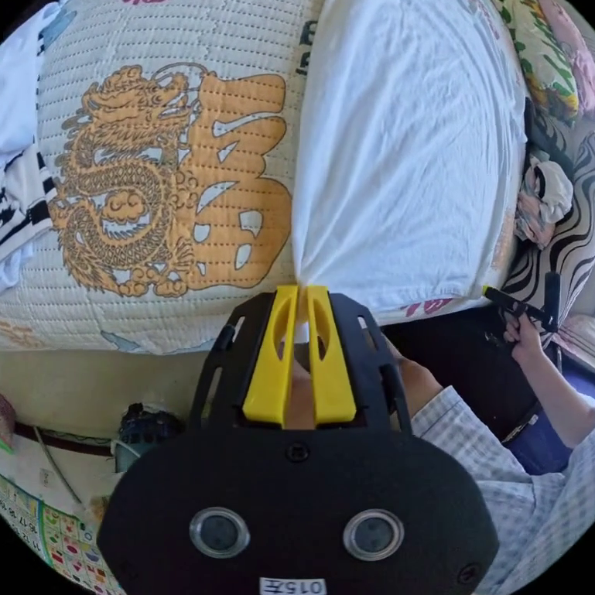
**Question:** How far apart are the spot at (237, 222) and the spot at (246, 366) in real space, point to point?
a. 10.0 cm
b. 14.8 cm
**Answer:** a

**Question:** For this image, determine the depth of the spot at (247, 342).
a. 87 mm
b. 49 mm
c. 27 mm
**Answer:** a

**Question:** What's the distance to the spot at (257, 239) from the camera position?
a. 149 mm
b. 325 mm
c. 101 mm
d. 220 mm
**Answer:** a

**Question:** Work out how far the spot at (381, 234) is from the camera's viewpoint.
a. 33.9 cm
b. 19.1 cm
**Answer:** b

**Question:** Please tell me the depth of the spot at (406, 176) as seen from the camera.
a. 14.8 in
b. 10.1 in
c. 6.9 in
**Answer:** c

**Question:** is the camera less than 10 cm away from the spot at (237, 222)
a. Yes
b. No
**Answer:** b

